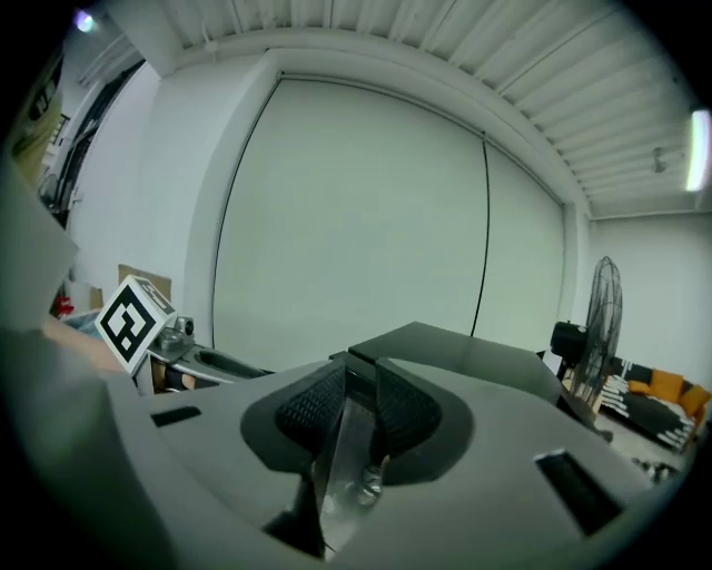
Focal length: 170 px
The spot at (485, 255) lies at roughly one hundred eight centimetres from the camera.
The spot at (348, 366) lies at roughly nineteen centimetres from the camera.
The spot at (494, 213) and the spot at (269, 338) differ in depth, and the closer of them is the spot at (269, 338).
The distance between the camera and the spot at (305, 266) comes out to eighty-eight centimetres.
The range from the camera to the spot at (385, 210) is ninety-three centimetres.
